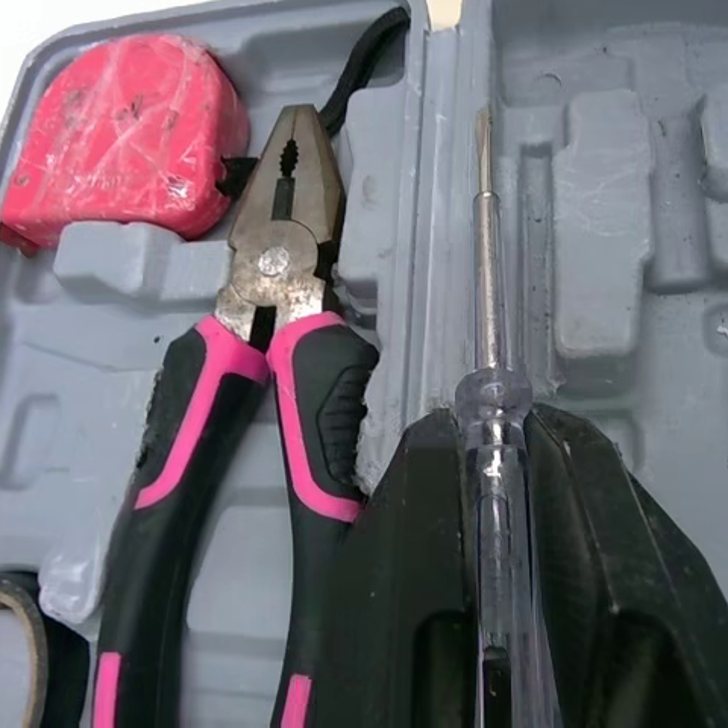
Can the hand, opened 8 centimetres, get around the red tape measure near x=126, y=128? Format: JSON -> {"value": true}
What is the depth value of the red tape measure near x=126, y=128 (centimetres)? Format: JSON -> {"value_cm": 15.3}
